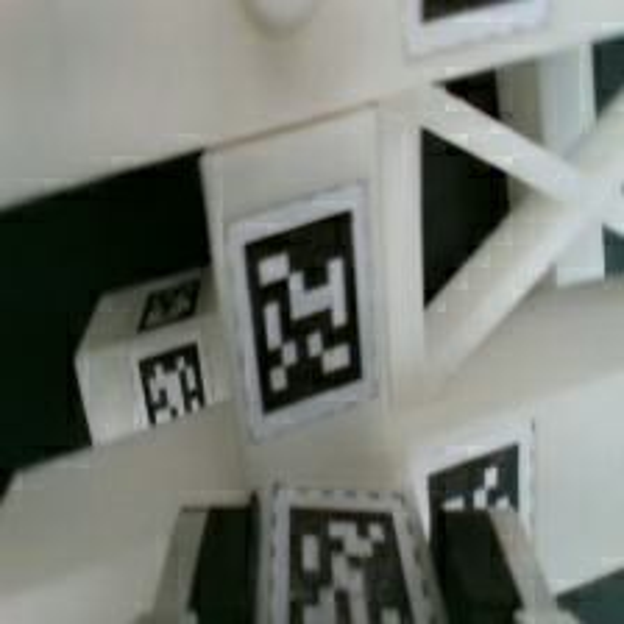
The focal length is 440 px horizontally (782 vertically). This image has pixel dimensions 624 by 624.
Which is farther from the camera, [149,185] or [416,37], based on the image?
[149,185]

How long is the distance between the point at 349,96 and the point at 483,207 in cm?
13.1

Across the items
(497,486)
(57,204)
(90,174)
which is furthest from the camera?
(57,204)

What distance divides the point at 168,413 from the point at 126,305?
3.0 centimetres

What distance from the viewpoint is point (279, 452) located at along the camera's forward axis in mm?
81

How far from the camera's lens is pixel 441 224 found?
183 millimetres

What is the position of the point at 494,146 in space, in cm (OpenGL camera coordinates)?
(3.4, 1.7, -8.3)

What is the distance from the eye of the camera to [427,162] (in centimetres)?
17.7

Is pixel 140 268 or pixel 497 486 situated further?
pixel 140 268

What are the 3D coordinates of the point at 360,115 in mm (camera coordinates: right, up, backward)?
(7, 18, -72)

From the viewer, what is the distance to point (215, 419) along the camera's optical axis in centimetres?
10.1

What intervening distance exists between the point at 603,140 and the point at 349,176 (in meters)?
0.05

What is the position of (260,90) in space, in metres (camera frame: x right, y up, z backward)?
(-0.009, 0.019, -0.068)

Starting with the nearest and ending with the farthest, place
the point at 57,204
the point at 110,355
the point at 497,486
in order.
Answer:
the point at 497,486 < the point at 110,355 < the point at 57,204

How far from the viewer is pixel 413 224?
84mm

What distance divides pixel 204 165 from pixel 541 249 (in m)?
0.07

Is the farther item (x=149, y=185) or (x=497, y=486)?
(x=149, y=185)

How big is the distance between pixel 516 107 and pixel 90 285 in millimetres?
165

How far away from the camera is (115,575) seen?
0.08 meters

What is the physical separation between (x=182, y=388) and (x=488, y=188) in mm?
129

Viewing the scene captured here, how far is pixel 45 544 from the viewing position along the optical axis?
87mm

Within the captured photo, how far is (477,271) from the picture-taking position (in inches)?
3.74

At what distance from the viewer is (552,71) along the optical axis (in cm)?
14.9
